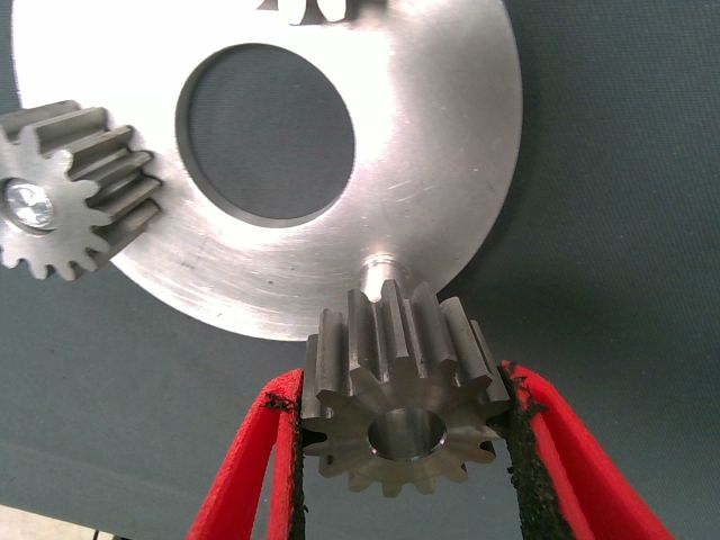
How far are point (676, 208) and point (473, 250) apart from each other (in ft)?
0.207

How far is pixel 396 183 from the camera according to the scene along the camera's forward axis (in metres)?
0.123

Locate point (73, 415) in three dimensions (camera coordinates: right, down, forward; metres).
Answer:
(-0.132, 0.068, 0.192)

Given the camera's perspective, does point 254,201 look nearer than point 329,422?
No

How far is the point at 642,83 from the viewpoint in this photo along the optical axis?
11.4cm

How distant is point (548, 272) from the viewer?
0.467 ft

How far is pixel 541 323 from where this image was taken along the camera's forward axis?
153mm

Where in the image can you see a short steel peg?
(383,271)

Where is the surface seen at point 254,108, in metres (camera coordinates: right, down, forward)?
(-0.031, -0.044, 0.121)

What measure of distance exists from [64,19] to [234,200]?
6.0 cm

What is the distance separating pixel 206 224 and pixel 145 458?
13.7 cm

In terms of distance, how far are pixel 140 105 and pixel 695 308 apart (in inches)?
7.30

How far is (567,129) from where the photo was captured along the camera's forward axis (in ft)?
0.393

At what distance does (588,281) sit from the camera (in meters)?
0.143

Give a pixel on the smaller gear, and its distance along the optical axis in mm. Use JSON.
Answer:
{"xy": [399, 406], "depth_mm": 82}

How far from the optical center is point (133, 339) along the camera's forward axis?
168 mm

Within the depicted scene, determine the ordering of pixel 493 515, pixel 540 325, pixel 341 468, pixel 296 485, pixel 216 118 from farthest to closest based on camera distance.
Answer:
pixel 493 515 → pixel 540 325 → pixel 216 118 → pixel 341 468 → pixel 296 485

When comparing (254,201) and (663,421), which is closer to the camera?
(254,201)

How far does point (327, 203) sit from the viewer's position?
13.3 cm
